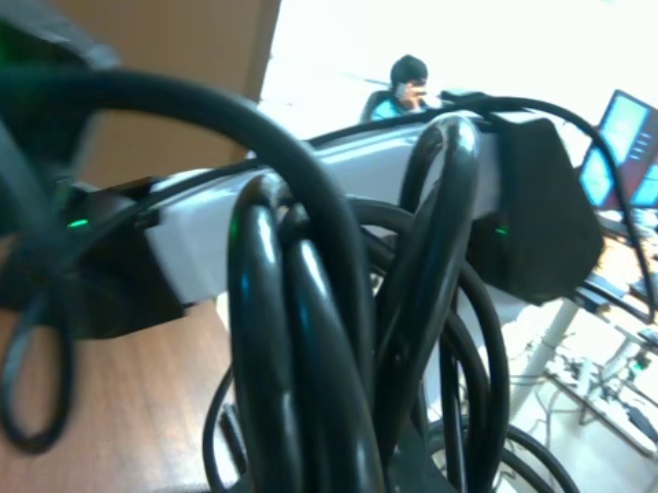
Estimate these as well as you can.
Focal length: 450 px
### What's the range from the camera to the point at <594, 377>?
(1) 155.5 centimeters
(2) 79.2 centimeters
(1) 155.5 centimeters

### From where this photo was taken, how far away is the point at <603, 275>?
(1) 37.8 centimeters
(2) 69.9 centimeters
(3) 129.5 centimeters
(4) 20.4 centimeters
(3) 129.5 centimeters

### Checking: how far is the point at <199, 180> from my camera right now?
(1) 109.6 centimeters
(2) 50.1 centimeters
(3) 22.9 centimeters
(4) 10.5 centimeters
(3) 22.9 centimeters

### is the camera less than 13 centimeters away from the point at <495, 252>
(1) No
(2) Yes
(1) No

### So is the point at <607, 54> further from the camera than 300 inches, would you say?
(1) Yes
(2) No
(2) No

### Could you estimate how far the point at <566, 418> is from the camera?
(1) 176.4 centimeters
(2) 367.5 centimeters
(1) 176.4 centimeters

